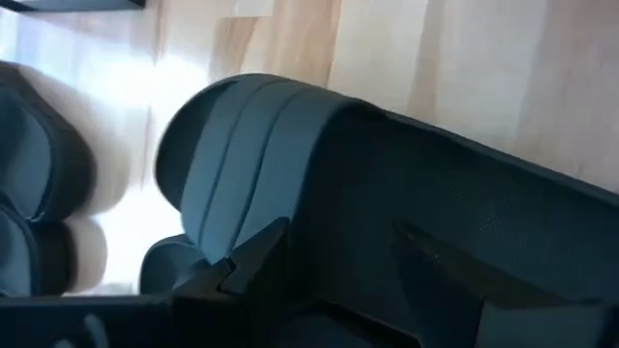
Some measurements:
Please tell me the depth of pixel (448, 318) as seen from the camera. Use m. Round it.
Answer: 0.07 m
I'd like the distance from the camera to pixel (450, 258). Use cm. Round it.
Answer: 7 cm
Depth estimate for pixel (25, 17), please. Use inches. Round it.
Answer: 12 in
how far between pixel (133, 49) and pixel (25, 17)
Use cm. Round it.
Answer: 16 cm
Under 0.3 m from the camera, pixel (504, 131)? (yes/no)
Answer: yes
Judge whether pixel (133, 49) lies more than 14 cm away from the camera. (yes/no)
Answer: yes
